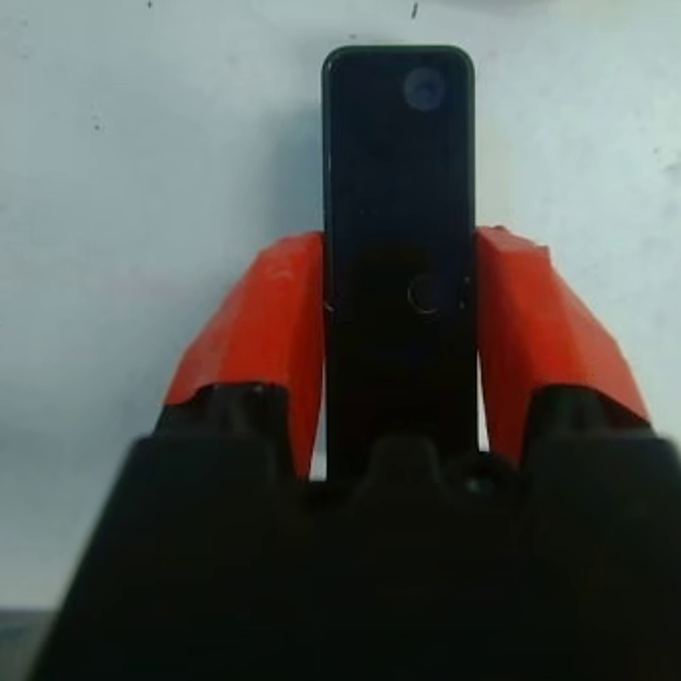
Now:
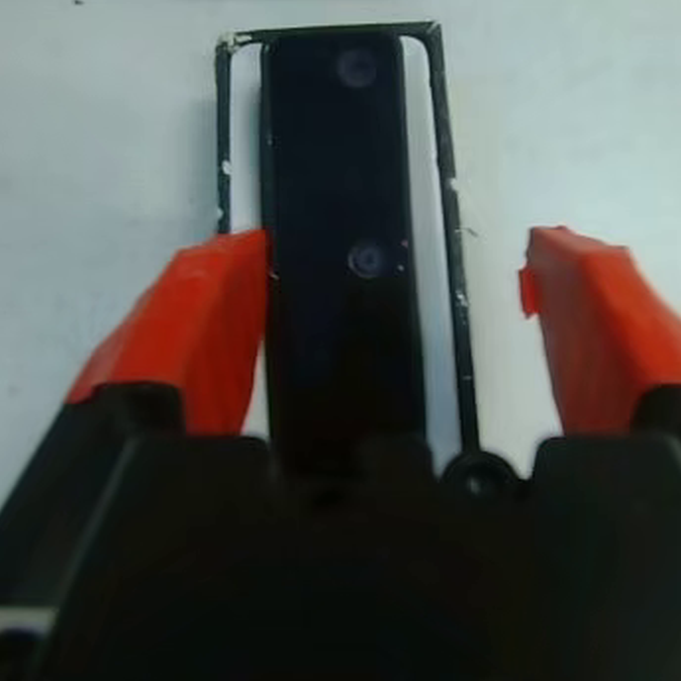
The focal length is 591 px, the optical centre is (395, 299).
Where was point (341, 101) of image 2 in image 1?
moved
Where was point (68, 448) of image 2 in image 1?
on the gripper
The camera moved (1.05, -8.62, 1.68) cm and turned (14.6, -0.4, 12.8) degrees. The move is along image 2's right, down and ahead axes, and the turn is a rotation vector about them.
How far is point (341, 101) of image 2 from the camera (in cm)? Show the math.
Match in image 1: it moved, so can't triangulate
Depth ≈ 12.3 cm
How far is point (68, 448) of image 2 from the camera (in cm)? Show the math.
Match in image 1: it moves with the camera, so can't triangulate
Depth ≈ 6.8 cm
